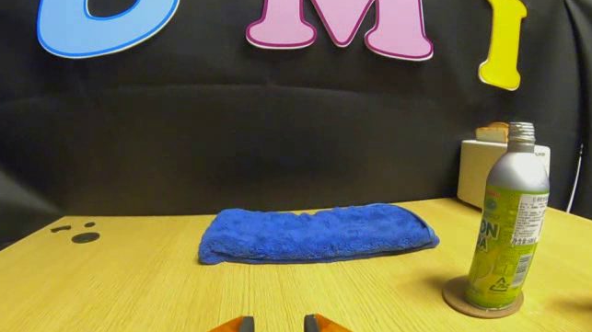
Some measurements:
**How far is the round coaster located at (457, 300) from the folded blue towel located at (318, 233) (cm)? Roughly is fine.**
approximately 21 centimetres

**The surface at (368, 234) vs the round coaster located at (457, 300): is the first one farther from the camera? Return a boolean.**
true

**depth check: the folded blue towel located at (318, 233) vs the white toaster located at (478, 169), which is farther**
the white toaster

